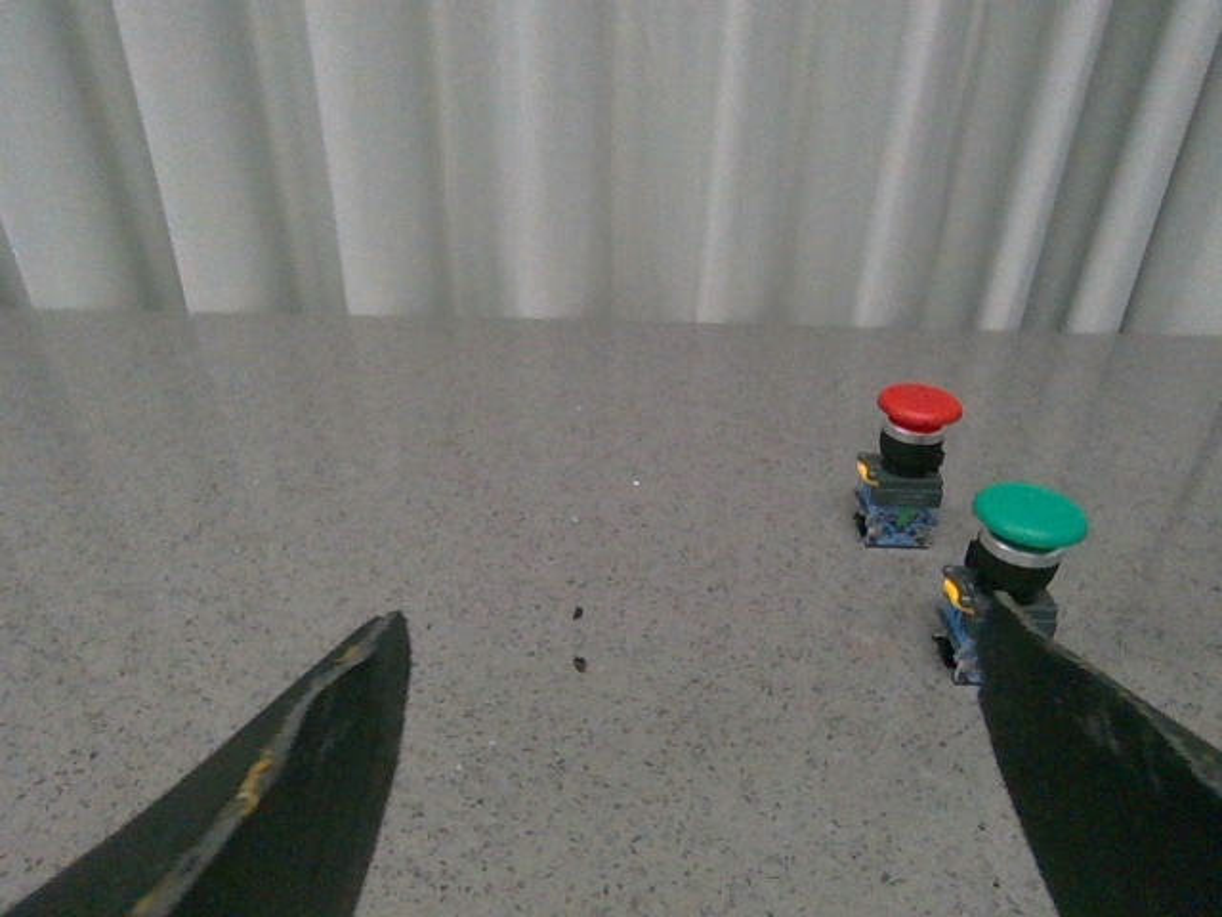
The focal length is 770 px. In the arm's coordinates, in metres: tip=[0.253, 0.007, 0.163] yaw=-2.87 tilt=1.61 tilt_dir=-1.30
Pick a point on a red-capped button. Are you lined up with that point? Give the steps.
Red-capped button: pixel (923, 409)
Spot straight below the gripper: below the picture
Gap right in the picture: about 0.137 m
Gap up in the picture: about 0.243 m
Picture right, in the arm's axes = (cos(yaw), sin(yaw)) = (cos(-2.87), sin(-2.87)) = (-0.963, -0.268)
Picture up, in the arm's axes = (-sin(yaw), cos(yaw)) = (0.268, -0.963)
Move = gap right * picture right + gap up * picture up = 0.137 * (-0.963, -0.268) + 0.243 * (0.268, -0.963) = (-0.067, -0.271) m
Target = tip + move = (0.253, 0.007) + (-0.067, -0.271) = (0.186, -0.264) m
Distance to move = sqrt((-0.067)^2 + (-0.271)^2) = 0.279 m
Lined up (within 0.02 m)? 0.279 >= 0.02, so no
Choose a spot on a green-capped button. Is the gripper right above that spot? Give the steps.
Green-capped button: pixel (1033, 516)
Spot straight below the gripper: below the picture
Gap right in the picture: about 0.146 m
Gap up in the picture: about 0.154 m
Picture right, in the arm's axes = (cos(yaw), sin(yaw)) = (cos(-2.87), sin(-2.87)) = (-0.963, -0.268)
Picture up, in the arm's axes = (-sin(yaw), cos(yaw)) = (0.268, -0.963)
Move = gap right * picture right + gap up * picture up = 0.146 * (-0.963, -0.268) + 0.154 * (0.268, -0.963) = (-0.099, -0.187) m
Target = tip + move = (0.253, 0.007) + (-0.099, -0.187) = (0.154, -0.180) m
Distance to move = sqrt((-0.099)^2 + (-0.187)^2) = 0.212 m
Lined up (within 0.02 m)? 0.212 >= 0.02, so no
